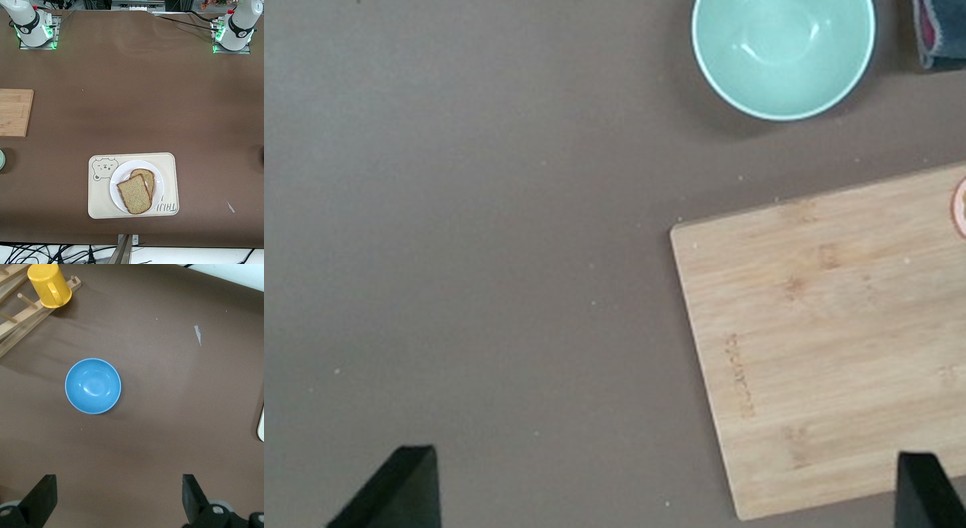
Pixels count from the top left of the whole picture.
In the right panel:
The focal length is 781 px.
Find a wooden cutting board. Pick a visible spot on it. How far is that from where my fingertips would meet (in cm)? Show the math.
Where the fingertips would meet: at (674, 471), depth ≈ 16.4 cm
Wooden cutting board: at (902, 317), depth ≈ 58.0 cm
Forward = object depth - fingertip depth = 58.0 - 16.4 = 41.6 cm
Right of the fingertips ≈ 14.3 cm
Down from the fingertips ≈ 3.7 cm
Straight-line distance = √(forward² + right² + down²) = √(41.6² + 14.3² + 3.7²) = 44.1 cm
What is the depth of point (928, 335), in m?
0.582
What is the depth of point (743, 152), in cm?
57.6
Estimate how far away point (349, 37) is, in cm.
56.5
